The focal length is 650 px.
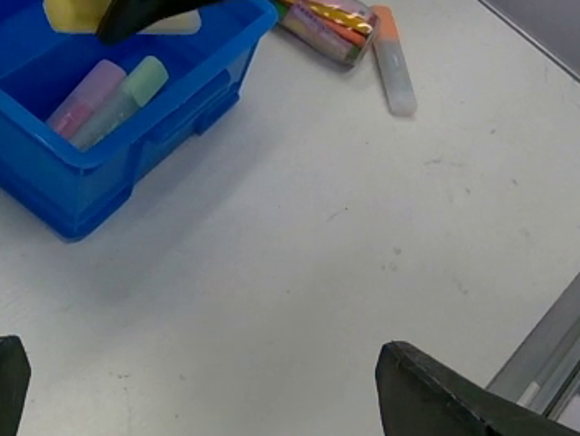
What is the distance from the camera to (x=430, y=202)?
51.6cm

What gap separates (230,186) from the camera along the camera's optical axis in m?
0.459

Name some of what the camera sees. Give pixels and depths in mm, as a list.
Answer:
- orange-capped highlighter (394,63): 580 mm

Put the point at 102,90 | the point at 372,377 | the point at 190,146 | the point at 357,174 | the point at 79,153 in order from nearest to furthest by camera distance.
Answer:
the point at 79,153
the point at 372,377
the point at 102,90
the point at 190,146
the point at 357,174

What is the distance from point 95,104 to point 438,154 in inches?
11.01

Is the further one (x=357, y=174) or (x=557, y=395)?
(x=357, y=174)

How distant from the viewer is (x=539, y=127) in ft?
2.028

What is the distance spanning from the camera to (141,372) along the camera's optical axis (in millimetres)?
358

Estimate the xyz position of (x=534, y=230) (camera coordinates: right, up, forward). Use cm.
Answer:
(19.5, -1.1, 53.8)

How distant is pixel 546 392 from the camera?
0.452 m

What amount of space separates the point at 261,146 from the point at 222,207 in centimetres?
6.8

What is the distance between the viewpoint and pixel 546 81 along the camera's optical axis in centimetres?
66.3

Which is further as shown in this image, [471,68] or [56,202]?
[471,68]

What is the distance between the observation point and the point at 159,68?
0.464 m

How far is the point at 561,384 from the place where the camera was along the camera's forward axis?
459 mm

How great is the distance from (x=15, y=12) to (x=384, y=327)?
1.157 ft

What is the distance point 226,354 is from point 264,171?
0.150 m

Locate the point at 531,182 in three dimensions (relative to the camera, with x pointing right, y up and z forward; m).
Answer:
(0.202, 0.028, 0.570)
